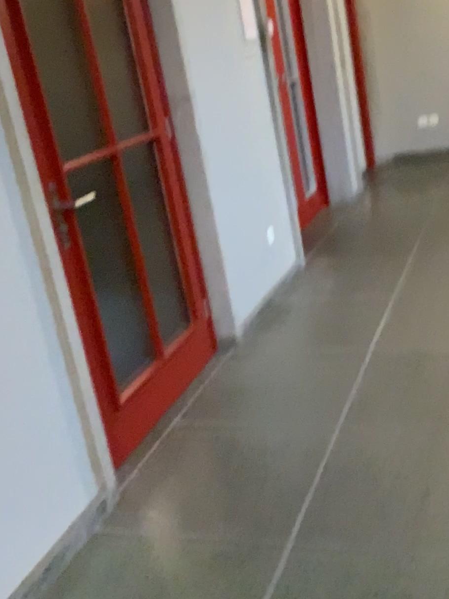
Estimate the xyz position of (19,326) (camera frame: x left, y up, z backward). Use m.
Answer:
(0.60, -0.08, -2.31)

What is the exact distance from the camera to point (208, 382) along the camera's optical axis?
11.0 feet

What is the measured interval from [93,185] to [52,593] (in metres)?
1.40

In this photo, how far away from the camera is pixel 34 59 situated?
2.47 metres

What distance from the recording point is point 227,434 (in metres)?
2.93

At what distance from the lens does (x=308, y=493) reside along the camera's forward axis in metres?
2.48

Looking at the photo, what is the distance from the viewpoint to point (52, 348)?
2472 millimetres

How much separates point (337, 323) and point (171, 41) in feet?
4.89

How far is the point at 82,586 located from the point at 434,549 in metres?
0.98

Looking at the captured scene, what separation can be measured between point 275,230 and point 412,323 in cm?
116

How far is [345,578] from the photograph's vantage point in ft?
6.88

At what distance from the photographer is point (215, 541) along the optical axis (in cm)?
235

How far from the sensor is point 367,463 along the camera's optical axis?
257cm

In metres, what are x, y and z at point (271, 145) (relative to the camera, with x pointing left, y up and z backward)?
(-0.27, 0.89, -4.48)

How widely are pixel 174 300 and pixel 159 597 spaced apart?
1.65 metres

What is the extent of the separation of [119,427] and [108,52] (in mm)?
1490

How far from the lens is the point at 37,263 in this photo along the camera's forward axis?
94.3 inches

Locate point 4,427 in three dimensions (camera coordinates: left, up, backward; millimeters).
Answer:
(612, -353, -2235)
